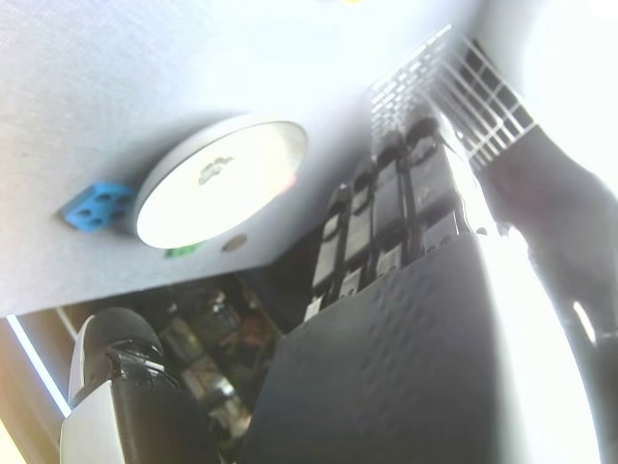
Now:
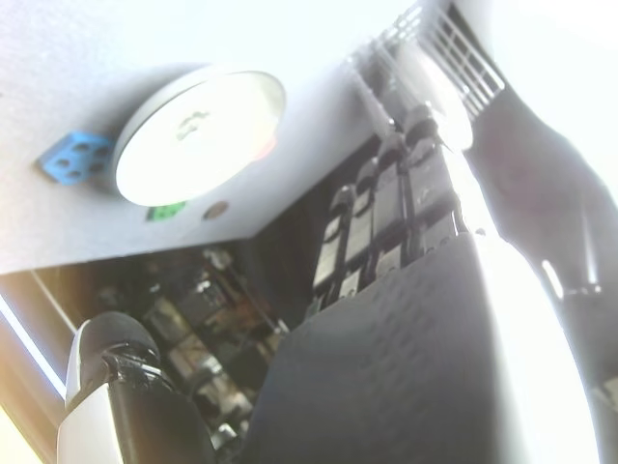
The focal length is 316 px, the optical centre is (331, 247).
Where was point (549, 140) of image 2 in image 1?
[578, 176]
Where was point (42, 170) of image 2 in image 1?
[63, 220]
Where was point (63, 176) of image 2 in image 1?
[84, 224]
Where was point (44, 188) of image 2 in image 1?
[66, 234]
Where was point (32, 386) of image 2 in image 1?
[45, 419]
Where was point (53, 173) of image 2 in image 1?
[75, 222]
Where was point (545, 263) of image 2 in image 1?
[575, 304]
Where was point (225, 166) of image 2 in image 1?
[245, 206]
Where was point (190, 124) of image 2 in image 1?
[213, 169]
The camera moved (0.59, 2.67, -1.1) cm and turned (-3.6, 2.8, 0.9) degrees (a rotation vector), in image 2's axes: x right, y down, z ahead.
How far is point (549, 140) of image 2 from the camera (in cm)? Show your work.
Match in image 1: (578, 176)
Lens distortion: small
Corrected for the turn = (578, 176) rotated by (3.6, -2.8, -0.9) degrees = (556, 154)
Disparity in y = 154 − 140 = 14 px
Pixels from centre = 154 − 247 = -93 px
Depth = (focal length × move down − pixels from centre × move ahead) ÷ disparity = (316 × 2.67 − (-93) × (-1.1)) ÷ 14 = (843.72 − 102.3) ÷ 14 = 741.42 ÷ 14 = 53.0 cm
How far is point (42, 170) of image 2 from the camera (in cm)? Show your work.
Match in image 1: (63, 220)
Lens distortion: small
Corrected for the turn = (63, 220) rotated by (3.6, -2.8, -0.9) degrees = (33, 203)
Disparity in y = 203 − 170 = 33 px
Pixels from centre = 203 − 247 = -44 px
Depth = (focal length × move down − pixels from centre × move ahead) ÷ disparity = (316 × 2.67 − (-44) × (-1.1)) ÷ 33 = (843.72 − 48.4) ÷ 33 = 795.32 ÷ 33 = 24.1 cm
